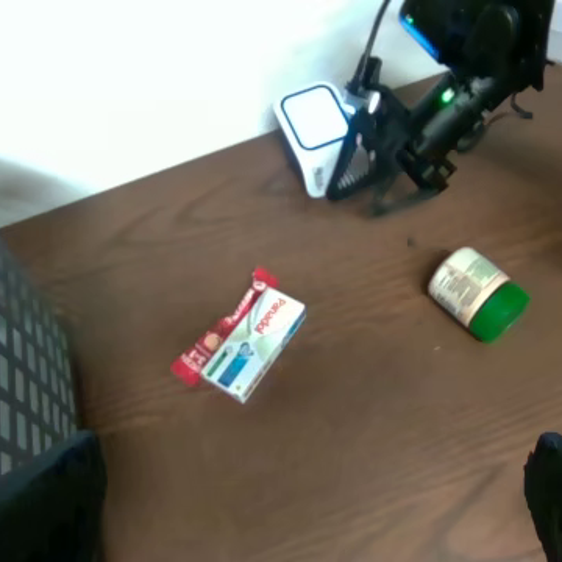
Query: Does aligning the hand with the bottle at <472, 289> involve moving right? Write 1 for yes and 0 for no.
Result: 1
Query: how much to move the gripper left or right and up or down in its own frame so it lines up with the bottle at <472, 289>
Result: Shift 16.1 centimeters right and 15.9 centimeters down.
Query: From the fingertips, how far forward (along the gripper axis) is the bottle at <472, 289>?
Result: It's 38.4 centimeters.
